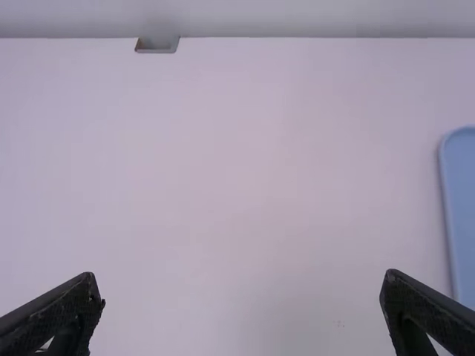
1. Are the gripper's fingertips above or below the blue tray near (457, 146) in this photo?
The gripper's fingertips appear below the blue tray near (457, 146) in the photo.
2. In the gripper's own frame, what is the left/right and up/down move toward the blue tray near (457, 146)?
Move 229 mm to the right and 26 mm down.
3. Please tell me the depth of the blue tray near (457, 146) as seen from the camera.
303 mm, roughly.
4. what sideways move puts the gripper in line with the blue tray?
229 mm to the right, more or less.
